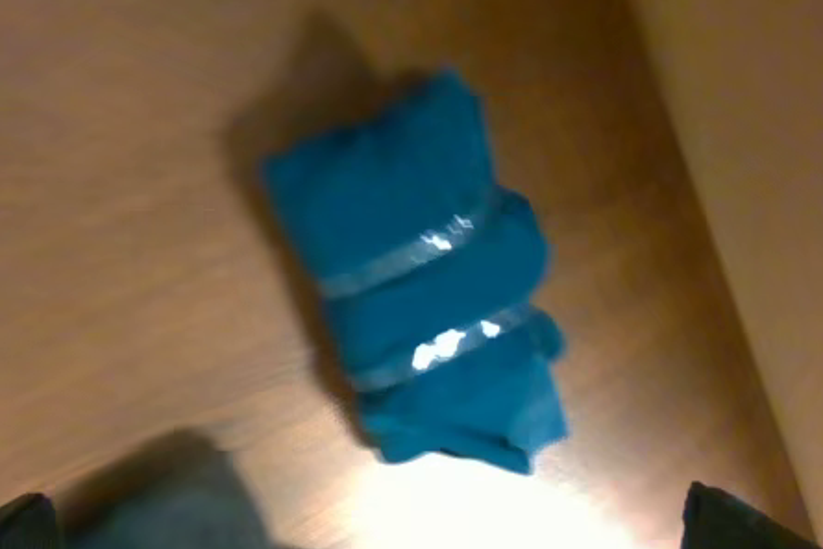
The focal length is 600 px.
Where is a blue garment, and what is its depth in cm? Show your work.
Position in the image: (378, 183)
Edges: (368, 122), (510, 469)
Apparent size = sqrt((510 - 368)**2 + (469 - 122)**2) = 375 px
Physical size ~ 21.5 cm
Distance = focal length * physical size / apparent size = 600 * 21.5 / 375 = 34.4 cm
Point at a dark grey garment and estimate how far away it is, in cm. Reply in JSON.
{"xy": [176, 548], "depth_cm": 31.9}
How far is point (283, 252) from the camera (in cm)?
36.0
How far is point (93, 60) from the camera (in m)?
0.327
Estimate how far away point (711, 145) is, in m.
0.431
